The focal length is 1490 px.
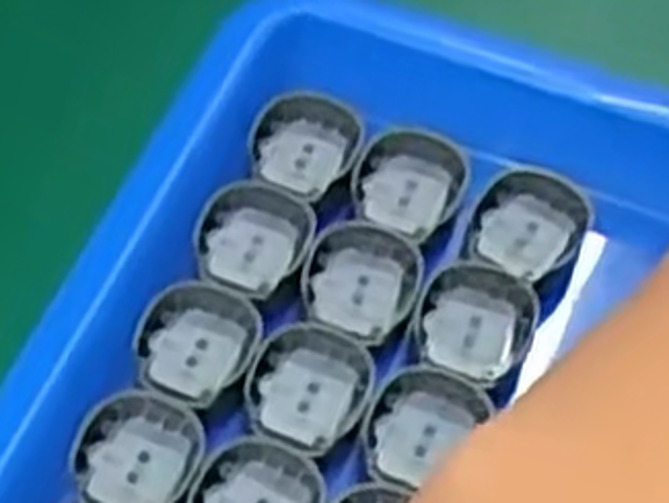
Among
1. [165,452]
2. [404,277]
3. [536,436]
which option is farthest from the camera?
[404,277]

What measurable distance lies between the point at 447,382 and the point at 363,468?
2.7cm

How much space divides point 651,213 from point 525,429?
0.137 metres

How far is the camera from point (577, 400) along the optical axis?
0.741 feet

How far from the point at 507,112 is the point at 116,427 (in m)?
0.119

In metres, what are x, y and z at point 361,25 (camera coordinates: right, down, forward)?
(0.006, -0.053, 0.356)

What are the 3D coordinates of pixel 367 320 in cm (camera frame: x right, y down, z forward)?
(0.7, 1.5, 32.3)

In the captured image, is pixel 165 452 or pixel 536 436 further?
pixel 165 452

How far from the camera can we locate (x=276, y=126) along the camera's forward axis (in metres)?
0.352

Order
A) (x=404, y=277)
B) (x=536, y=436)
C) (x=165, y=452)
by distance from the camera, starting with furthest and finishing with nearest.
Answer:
1. (x=404, y=277)
2. (x=165, y=452)
3. (x=536, y=436)

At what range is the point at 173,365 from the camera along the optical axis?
1.022 ft

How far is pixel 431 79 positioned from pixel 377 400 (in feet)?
0.279

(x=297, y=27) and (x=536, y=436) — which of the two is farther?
(x=297, y=27)

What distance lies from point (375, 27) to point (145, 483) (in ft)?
0.410

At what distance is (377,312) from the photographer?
1.069ft

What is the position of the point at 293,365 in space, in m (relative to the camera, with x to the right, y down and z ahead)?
(-0.009, 0.024, 0.314)

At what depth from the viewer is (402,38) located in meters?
0.355

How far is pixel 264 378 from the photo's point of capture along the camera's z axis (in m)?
0.313

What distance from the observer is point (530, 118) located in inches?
13.76

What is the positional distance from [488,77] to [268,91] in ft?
0.172

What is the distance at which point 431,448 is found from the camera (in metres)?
0.306

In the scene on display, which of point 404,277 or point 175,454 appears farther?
point 404,277

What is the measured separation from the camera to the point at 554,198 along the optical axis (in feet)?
1.133
